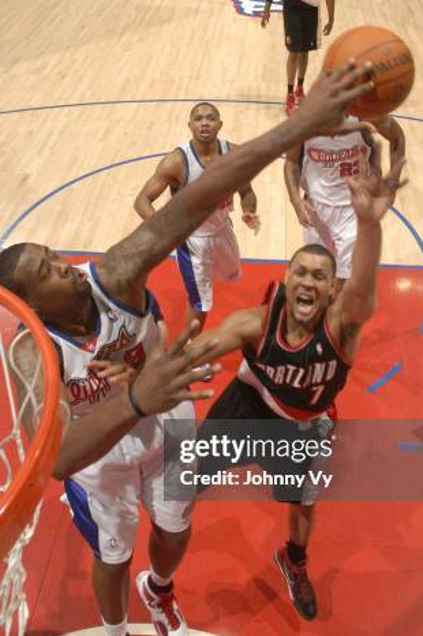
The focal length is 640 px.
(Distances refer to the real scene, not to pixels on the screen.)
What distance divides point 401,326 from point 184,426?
94.4 inches

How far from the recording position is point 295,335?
8.32 feet

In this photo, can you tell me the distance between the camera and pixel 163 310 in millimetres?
4609

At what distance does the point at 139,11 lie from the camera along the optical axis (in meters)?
9.98

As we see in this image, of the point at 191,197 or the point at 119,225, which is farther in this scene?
the point at 119,225

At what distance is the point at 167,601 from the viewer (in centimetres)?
285

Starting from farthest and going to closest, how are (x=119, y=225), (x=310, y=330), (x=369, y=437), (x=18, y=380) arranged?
1. (x=119, y=225)
2. (x=369, y=437)
3. (x=310, y=330)
4. (x=18, y=380)

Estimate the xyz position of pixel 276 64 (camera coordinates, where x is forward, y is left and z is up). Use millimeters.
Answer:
(8416, -857, 3341)

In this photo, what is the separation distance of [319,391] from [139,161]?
4463 millimetres

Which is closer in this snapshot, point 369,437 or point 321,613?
point 321,613

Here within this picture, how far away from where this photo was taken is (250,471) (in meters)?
3.56

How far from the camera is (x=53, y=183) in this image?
242 inches

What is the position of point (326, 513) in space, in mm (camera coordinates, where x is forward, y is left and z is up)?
(3361, -611, -1038)

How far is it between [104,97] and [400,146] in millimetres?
4905

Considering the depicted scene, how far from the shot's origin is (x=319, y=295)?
251 centimetres

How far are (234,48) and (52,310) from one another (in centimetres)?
773

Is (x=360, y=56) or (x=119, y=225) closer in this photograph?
(x=360, y=56)

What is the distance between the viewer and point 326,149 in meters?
3.81

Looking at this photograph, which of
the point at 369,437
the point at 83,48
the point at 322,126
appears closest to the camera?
the point at 322,126

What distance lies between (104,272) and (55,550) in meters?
1.69

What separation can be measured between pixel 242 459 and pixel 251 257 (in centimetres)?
257

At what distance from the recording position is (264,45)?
8.95m

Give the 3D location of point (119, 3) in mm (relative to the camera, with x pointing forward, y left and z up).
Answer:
(10252, 1468, 5021)
